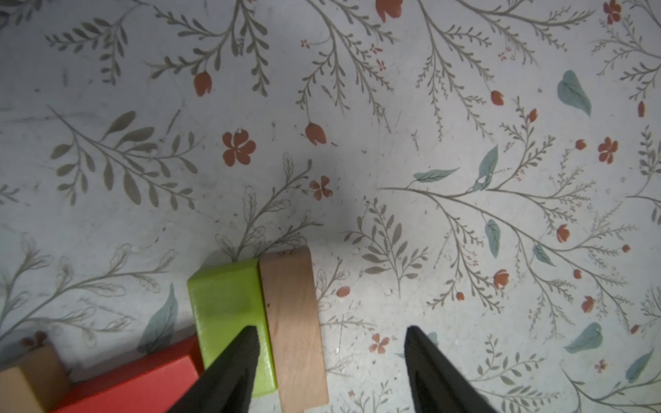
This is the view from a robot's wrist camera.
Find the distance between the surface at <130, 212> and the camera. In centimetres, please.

approx. 11 centimetres

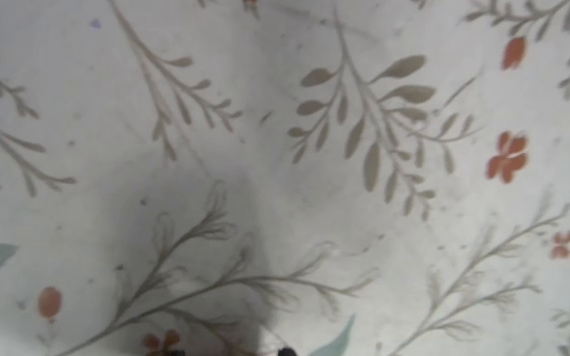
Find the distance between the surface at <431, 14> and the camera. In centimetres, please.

approx. 10 centimetres

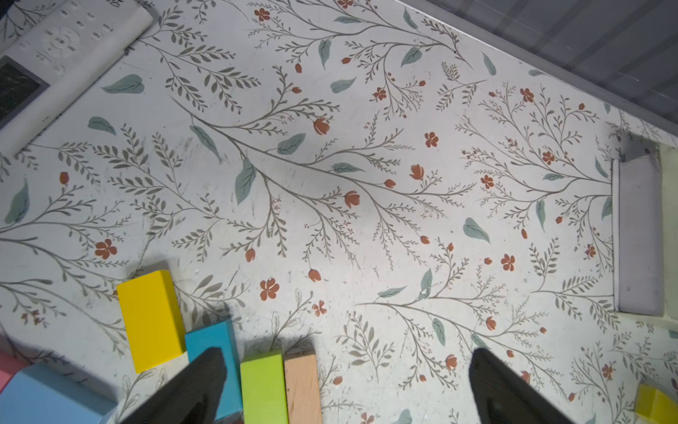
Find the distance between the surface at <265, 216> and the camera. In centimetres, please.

approx. 23 centimetres

